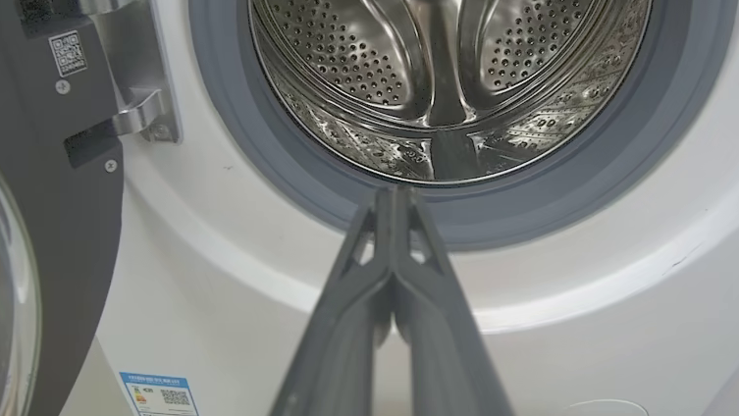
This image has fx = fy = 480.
Checking: how far is pixel (676, 103) from my camera right now in centimetres?
In camera coordinates, pixel (676, 103) has a depth of 30.8 centimetres.
Distance of pixel (491, 78) from the lens in centimetres?
The camera is separated from pixel (491, 78) by 70.4 centimetres.
Distance of pixel (609, 262) relative to pixel (340, 96) in centimetres?
The Euclidean distance from pixel (340, 96) to pixel (609, 262) measures 48.1 centimetres.
Work out which of pixel (340, 96) and pixel (609, 262) is closer to the camera.
Comparing pixel (340, 96) and pixel (609, 262), the smaller distance from the camera belongs to pixel (609, 262).
At what distance from the camera does pixel (313, 221) appear in centimetres?
Pixel (313, 221) sits 39.6 centimetres from the camera.
